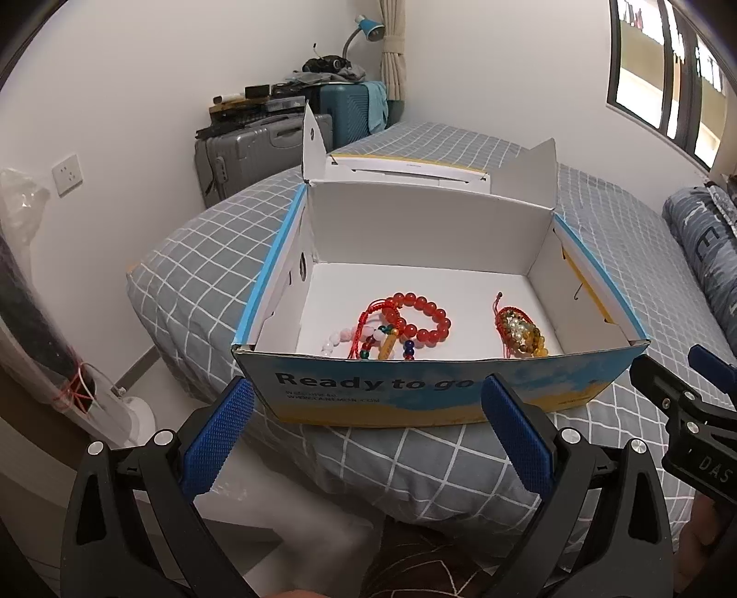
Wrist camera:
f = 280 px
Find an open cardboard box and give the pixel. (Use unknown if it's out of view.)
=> [428, 395]
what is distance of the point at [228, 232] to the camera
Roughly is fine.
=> about 17 in
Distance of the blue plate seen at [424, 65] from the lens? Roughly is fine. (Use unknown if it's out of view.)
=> unknown
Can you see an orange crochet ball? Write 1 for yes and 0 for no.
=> 0
